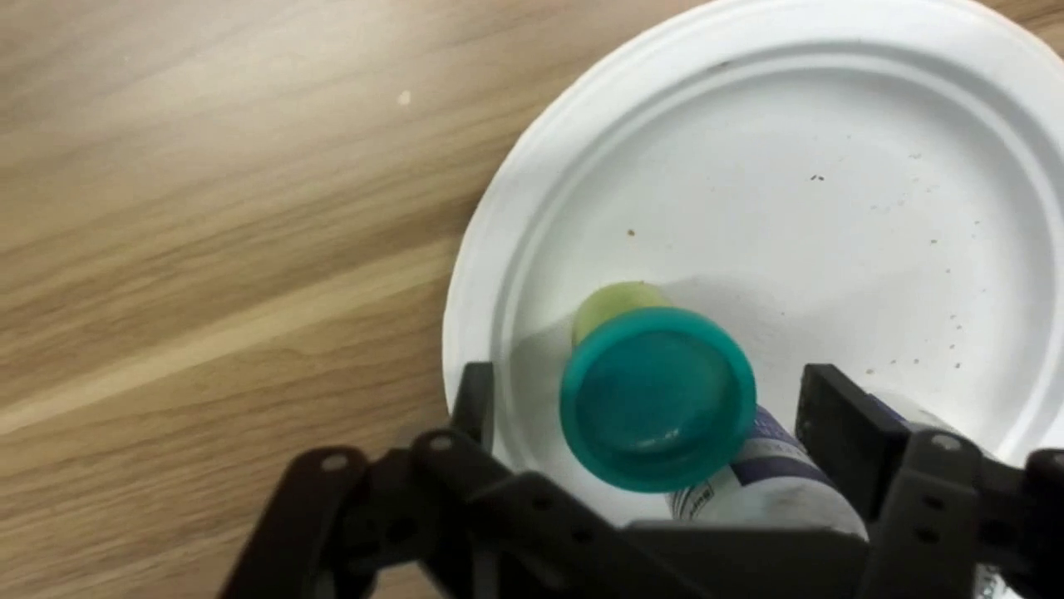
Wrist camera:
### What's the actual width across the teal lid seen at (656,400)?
5.2 cm

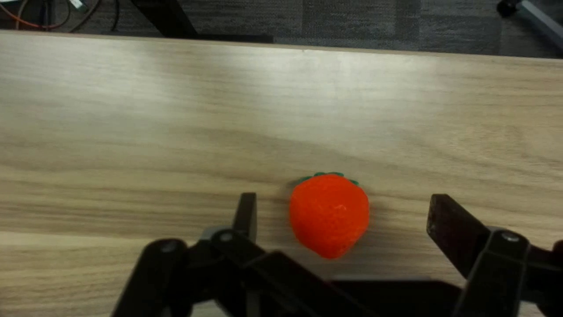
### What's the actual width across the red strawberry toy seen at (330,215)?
4.4 cm

